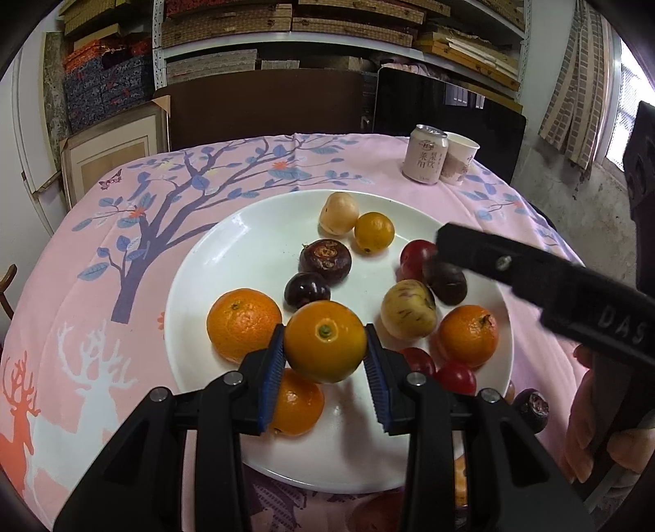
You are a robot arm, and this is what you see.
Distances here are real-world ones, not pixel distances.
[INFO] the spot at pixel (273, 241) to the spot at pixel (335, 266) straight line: 2.8 inches
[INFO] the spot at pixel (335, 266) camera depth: 7.6 inches
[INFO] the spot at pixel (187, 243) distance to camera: 9.2 inches
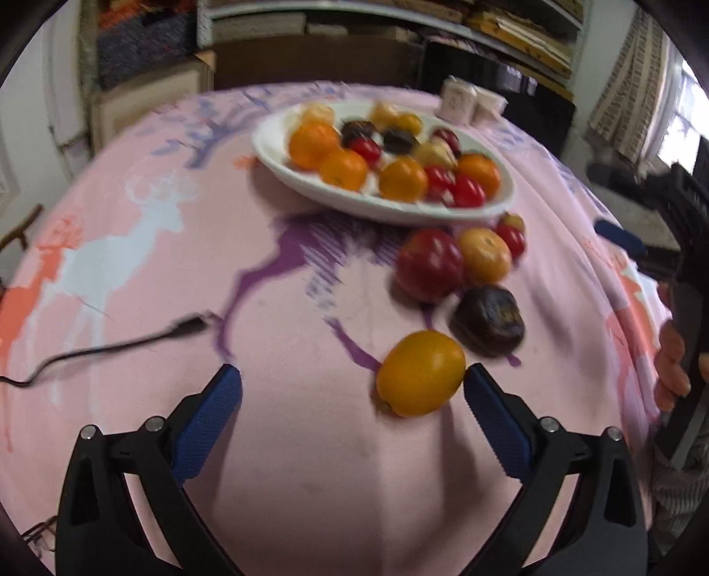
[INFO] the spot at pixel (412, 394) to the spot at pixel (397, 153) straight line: 9.8 inches
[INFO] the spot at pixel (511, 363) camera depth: 5.6 inches
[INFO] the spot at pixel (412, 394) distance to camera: 4.1 inches
